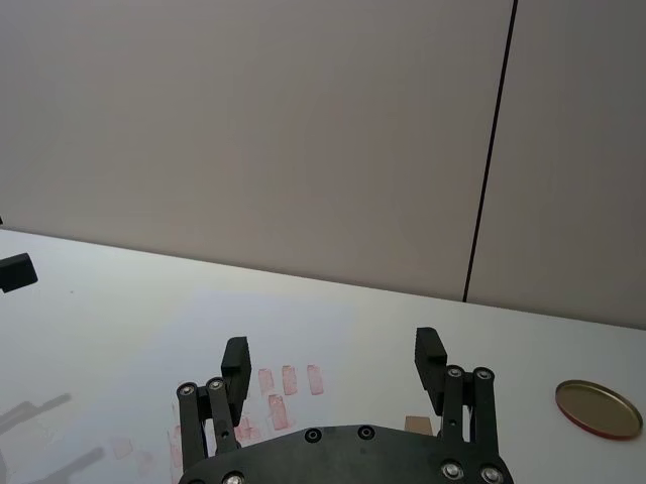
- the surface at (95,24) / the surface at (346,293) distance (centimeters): 48.9
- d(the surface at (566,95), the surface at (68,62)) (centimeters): 63.6
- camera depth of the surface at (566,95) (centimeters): 39.9
